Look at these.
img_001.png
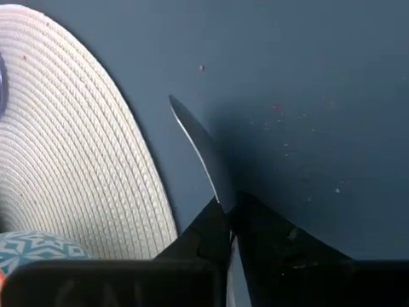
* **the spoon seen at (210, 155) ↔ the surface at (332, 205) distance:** 5.1 cm
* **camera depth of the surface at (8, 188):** 23.7 cm
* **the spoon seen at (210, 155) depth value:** 9.7 cm
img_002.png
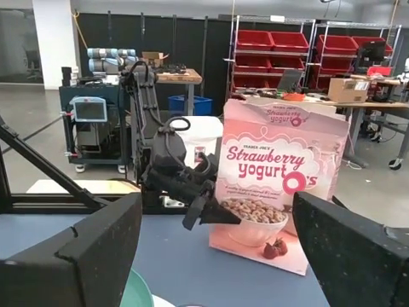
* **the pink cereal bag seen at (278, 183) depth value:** 48.7 cm
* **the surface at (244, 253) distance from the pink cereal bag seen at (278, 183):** 16.8 cm
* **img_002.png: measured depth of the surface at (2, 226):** 59.5 cm
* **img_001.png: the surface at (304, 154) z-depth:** 10.6 cm
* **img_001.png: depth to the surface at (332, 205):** 10.4 cm
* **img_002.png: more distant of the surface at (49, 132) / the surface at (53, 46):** the surface at (53, 46)
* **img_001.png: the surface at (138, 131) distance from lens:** 14.6 cm
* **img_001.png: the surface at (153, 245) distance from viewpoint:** 15.4 cm
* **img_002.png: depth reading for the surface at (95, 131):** 278.1 cm
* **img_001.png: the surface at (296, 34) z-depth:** 10.0 cm
